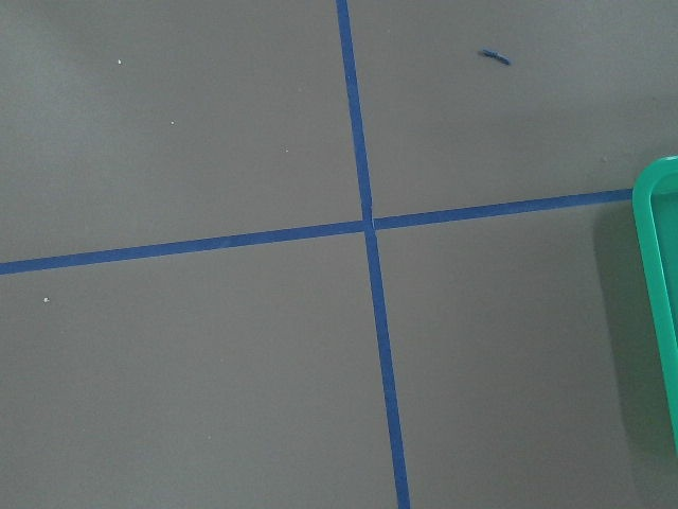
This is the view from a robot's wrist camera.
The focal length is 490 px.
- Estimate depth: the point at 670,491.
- Roughly 400 mm.
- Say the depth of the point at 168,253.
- Roughly 438 mm.
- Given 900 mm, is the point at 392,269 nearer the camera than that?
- Yes.
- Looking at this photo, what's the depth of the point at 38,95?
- Roughly 459 mm.
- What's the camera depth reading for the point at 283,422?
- Roughly 419 mm.
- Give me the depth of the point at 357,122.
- Roughly 442 mm.
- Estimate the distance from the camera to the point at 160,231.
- Roughly 440 mm.
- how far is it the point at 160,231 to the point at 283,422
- Roughly 199 mm.
